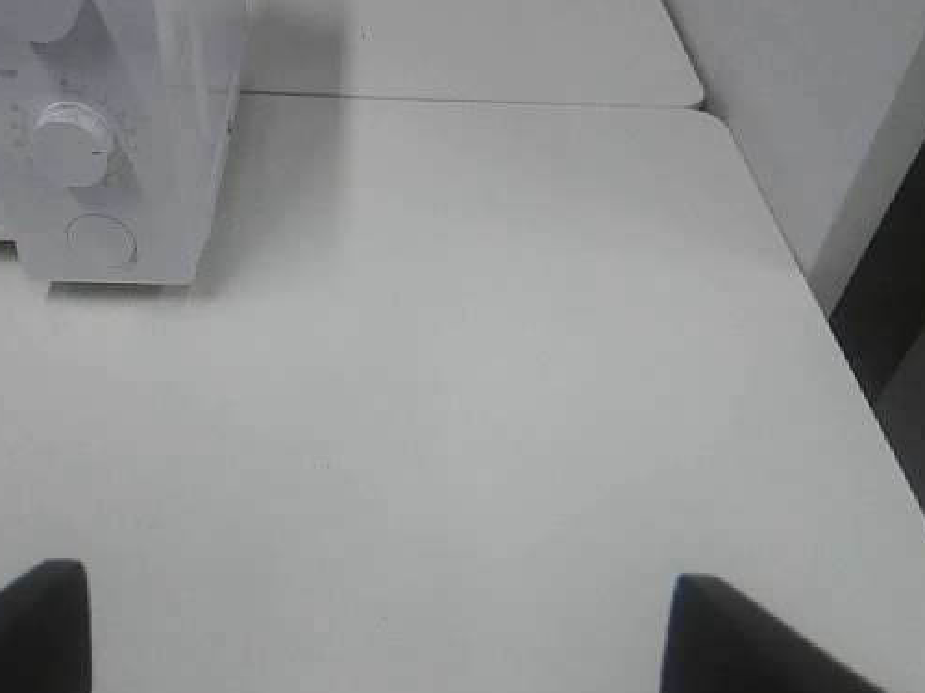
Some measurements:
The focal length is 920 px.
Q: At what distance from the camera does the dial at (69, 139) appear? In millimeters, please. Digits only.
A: 434
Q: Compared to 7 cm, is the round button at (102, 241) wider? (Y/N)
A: N.
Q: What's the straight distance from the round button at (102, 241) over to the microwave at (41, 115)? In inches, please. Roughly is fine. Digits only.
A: 3
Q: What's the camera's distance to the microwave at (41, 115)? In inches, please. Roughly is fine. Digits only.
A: 17
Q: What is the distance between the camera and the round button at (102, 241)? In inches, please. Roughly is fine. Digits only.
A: 19
